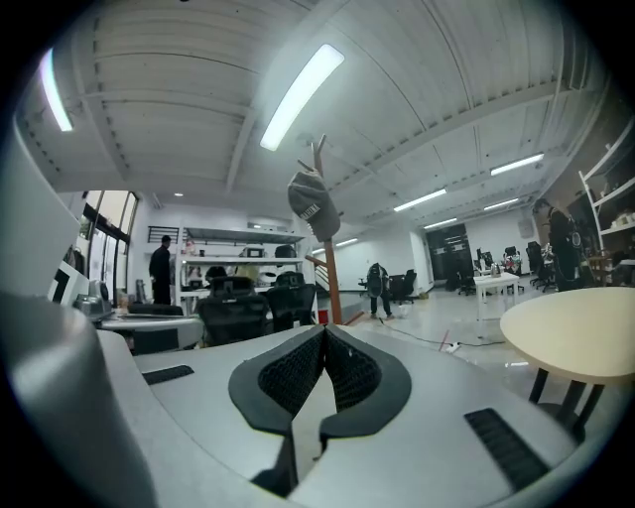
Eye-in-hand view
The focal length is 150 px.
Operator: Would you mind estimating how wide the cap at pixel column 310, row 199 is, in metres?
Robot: 0.124 metres.
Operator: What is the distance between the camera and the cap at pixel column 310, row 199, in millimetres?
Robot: 472 millimetres.
